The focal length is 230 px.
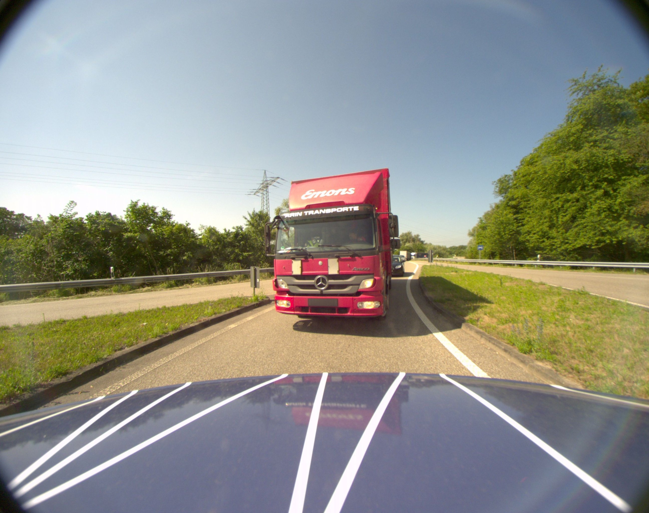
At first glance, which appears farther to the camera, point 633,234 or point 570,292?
point 633,234

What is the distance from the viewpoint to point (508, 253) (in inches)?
1297

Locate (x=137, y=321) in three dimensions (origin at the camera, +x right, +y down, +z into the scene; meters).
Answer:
(-4.93, 1.63, 5.97)

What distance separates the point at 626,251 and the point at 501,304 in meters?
27.1

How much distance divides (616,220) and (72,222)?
136 feet

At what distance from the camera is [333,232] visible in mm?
5429

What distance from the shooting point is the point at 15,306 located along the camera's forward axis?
9223 millimetres

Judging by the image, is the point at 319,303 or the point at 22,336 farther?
the point at 22,336

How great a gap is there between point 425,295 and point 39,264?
24.0m

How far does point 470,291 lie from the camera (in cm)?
863

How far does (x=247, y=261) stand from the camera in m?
23.9

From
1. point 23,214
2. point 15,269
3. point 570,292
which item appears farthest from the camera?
point 23,214

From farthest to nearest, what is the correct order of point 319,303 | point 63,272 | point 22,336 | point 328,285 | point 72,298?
point 63,272, point 72,298, point 22,336, point 319,303, point 328,285

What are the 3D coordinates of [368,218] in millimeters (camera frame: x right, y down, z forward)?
(800, -745, 4213)

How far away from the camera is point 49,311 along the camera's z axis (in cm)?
825

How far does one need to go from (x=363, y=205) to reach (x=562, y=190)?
1229 inches

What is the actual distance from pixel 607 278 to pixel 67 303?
27319 millimetres

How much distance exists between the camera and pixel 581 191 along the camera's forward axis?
21.8m

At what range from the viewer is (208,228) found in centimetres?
2096

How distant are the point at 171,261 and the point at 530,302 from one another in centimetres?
2197

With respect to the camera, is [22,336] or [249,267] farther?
[249,267]

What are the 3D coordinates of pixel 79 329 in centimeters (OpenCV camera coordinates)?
(-582, 167, 539)

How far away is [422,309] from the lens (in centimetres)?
672
